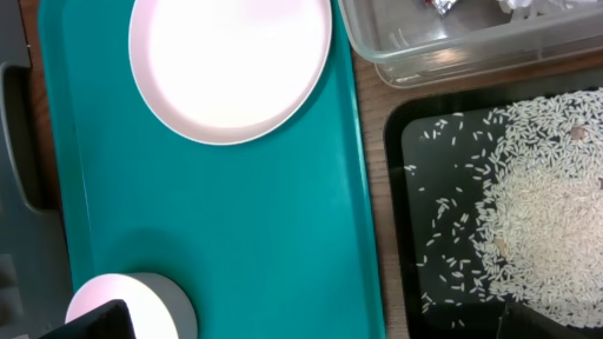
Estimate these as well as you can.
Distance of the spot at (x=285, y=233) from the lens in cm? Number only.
33.1

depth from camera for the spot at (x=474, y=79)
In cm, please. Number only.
28.4

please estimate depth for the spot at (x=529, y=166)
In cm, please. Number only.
27.3

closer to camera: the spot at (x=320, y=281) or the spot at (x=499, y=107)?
spot at (x=499, y=107)

